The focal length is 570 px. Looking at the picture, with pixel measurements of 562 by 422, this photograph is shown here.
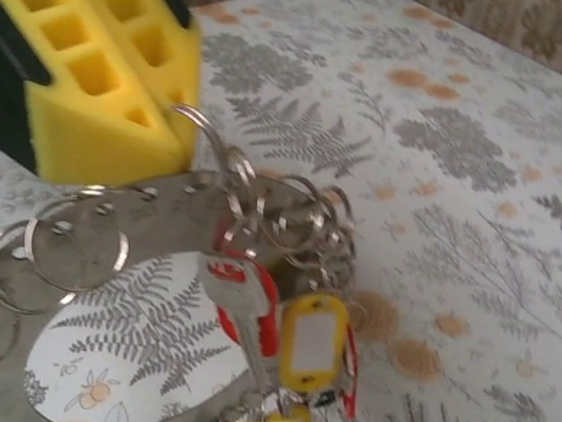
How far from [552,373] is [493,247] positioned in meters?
0.105

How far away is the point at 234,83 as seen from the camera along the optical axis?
0.581 meters

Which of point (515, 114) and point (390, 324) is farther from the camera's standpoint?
point (515, 114)

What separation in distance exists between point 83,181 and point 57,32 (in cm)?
3.7

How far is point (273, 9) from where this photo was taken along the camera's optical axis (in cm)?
73.2

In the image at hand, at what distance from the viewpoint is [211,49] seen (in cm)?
63.8

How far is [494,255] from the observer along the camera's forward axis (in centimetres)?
40.6

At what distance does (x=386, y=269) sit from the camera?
390mm

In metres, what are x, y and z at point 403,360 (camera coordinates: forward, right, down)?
(0.334, 0.072, 0.089)

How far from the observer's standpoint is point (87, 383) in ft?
1.018

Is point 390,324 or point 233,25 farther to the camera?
point 233,25

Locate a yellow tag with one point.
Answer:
[312, 340]

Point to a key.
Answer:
[247,308]

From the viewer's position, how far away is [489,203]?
451mm

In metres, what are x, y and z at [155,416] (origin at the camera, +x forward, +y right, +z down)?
(0.298, -0.068, 0.111)

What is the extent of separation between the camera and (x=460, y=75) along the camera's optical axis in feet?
2.003

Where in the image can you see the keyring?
(25, 418)

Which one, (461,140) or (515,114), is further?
(515,114)

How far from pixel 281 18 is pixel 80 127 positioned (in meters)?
0.623

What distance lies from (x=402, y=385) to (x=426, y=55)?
0.434 meters
